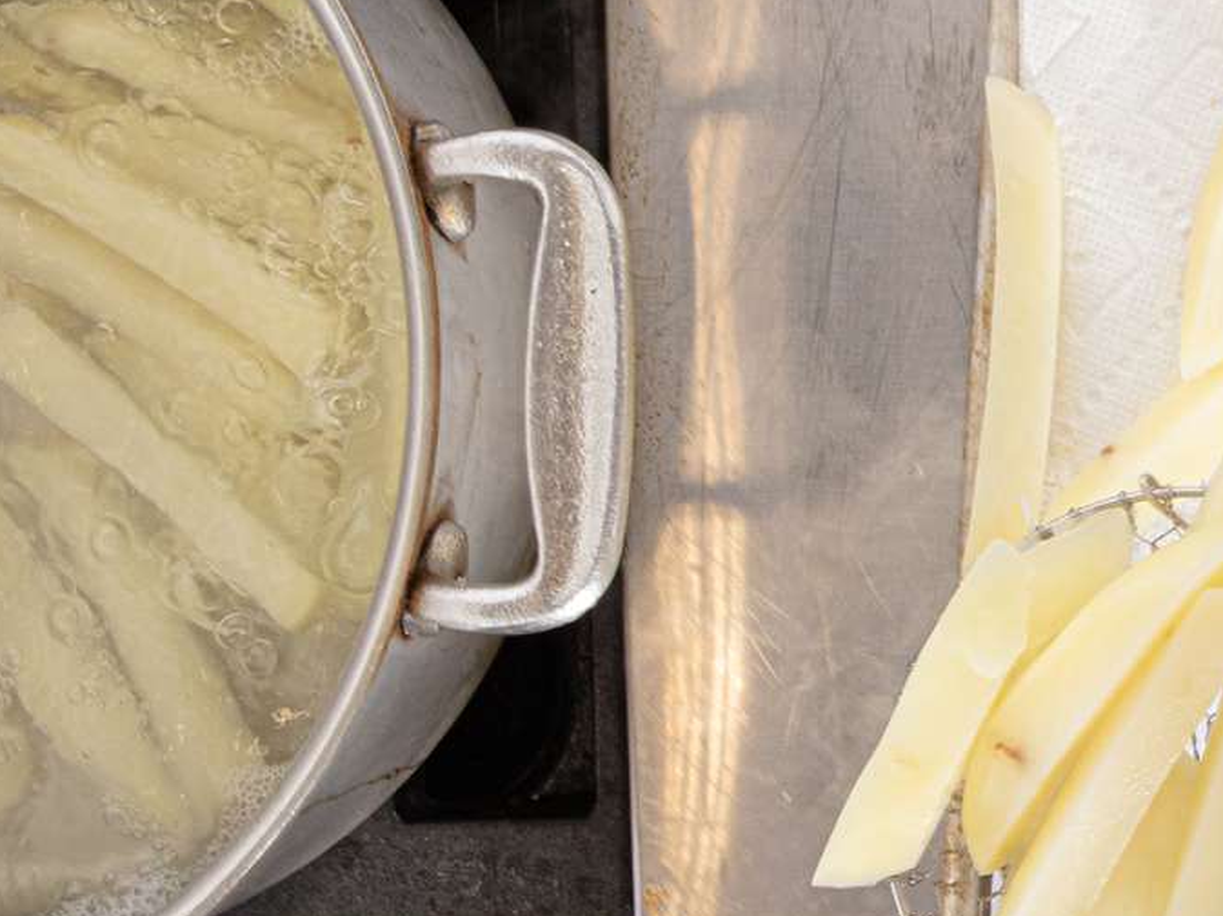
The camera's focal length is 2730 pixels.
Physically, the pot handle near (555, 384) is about 0.094 metres in length.
